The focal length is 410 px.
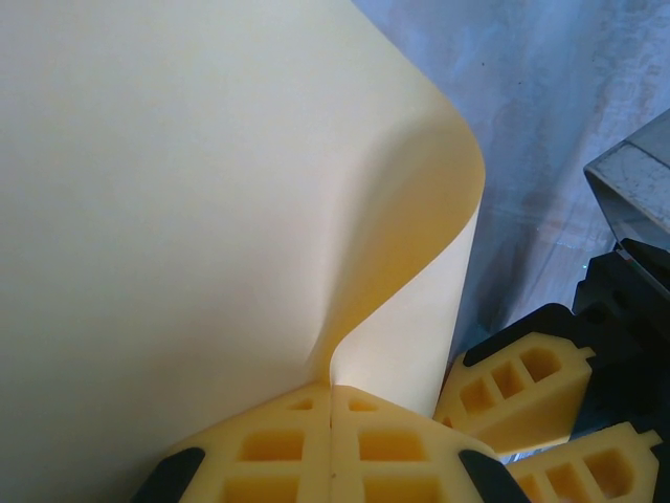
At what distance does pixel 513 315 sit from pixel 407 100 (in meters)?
0.143

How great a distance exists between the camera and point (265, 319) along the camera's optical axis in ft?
0.237

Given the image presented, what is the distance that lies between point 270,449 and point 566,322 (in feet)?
0.318

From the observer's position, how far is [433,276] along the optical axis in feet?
0.356

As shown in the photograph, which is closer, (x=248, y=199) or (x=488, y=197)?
(x=248, y=199)

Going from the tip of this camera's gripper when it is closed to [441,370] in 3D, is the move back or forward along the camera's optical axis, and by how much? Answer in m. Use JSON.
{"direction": "forward", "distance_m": 0.036}

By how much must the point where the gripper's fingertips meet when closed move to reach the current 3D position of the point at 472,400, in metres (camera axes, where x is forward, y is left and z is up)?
(0.036, -0.045, -0.012)

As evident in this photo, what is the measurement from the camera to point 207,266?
0.201 feet

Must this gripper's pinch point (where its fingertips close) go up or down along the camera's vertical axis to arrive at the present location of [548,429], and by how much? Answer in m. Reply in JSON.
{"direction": "down", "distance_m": 0.019}

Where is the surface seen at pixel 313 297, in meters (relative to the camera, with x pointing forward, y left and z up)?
(0.079, 0.003, -0.008)

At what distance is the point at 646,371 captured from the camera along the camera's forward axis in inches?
4.42

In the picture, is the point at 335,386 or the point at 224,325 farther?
the point at 335,386

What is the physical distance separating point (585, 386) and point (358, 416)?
7.8 cm

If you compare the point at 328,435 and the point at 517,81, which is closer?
the point at 328,435

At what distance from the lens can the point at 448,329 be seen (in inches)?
4.88

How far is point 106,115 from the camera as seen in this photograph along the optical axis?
0.152ft

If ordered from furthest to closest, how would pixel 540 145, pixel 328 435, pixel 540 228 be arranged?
pixel 540 228 → pixel 540 145 → pixel 328 435

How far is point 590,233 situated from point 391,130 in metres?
0.257

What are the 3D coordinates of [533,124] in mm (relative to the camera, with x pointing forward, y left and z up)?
(147, -74, 47)

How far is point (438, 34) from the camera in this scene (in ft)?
0.298

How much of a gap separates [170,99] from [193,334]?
33mm

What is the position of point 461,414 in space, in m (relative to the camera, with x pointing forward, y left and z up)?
(0.126, -0.041, -0.049)

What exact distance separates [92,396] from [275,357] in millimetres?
31

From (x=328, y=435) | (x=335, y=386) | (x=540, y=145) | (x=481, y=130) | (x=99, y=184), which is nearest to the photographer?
(x=99, y=184)

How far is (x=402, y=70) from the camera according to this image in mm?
83

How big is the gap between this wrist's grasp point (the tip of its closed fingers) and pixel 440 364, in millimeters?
48

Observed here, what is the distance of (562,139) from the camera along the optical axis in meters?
0.177
